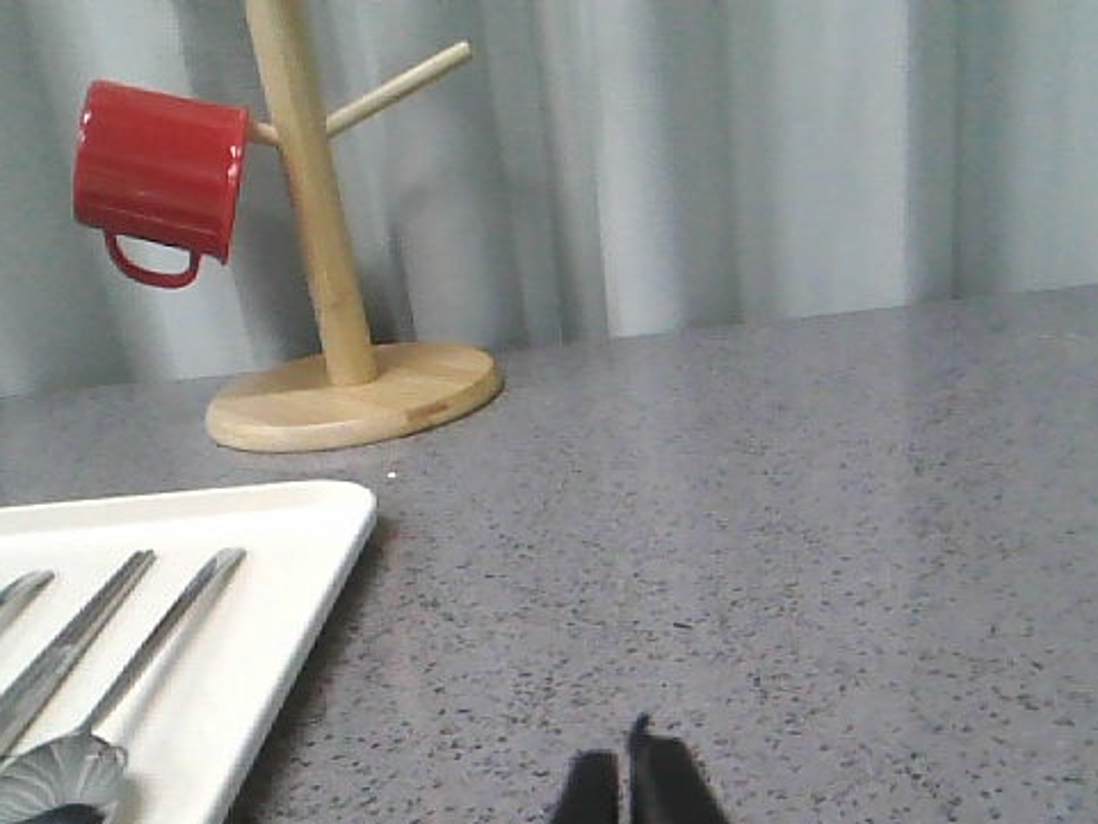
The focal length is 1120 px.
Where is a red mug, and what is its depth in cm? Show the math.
Position in the image: (160, 174)
Edge pixels: (144, 241), (173, 97)
Apparent span = √((173 - 144)² + (241 - 97)²) = 147 px
Physical span ≈ 6.4 cm
Distance from the camera = focal length · physical span / apparent span = 1120 · 6.4 / 147 = 48.8 cm
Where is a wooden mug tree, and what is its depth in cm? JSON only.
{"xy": [334, 297], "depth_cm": 56.4}
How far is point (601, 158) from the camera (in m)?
0.626
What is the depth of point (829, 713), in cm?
28.8
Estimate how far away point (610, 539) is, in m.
0.399
